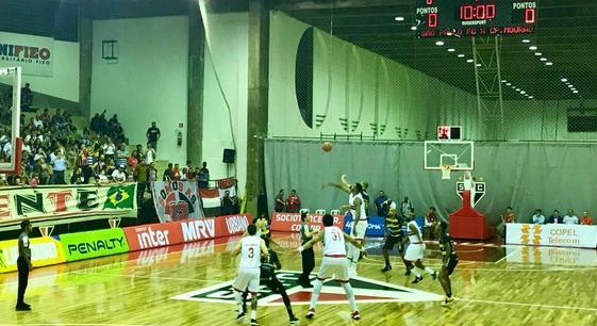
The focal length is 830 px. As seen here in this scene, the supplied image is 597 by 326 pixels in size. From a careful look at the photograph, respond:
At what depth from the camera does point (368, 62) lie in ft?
133

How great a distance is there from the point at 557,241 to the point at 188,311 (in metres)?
19.4

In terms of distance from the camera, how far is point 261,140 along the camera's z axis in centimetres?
3639

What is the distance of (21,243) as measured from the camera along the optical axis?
53.3ft

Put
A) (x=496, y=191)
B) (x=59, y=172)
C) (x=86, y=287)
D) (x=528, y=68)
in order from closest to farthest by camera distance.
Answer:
(x=86, y=287)
(x=59, y=172)
(x=496, y=191)
(x=528, y=68)

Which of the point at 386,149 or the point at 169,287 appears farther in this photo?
the point at 386,149

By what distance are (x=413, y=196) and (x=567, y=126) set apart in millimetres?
15180

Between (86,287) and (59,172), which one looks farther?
(59,172)

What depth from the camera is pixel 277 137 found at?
1450 inches

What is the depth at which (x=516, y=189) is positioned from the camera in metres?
34.6

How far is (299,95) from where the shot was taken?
3825 cm

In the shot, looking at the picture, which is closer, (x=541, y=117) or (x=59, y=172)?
(x=59, y=172)

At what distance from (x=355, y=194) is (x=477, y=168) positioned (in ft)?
49.8

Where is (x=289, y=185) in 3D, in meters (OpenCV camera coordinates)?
(-0.38, 1.03, 37.18)

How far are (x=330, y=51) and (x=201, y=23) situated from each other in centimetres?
602

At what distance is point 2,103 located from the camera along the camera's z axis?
2613 cm

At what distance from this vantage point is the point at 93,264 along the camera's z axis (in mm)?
23374

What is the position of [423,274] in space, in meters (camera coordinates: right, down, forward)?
(3.30, 2.95, 22.01)

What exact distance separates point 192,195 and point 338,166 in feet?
23.5

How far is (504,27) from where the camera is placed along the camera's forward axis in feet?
85.2

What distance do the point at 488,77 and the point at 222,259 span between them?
19.4 metres

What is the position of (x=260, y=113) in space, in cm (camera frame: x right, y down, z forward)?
(-167, -215, 3599)

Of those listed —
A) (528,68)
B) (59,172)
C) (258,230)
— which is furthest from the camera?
(528,68)
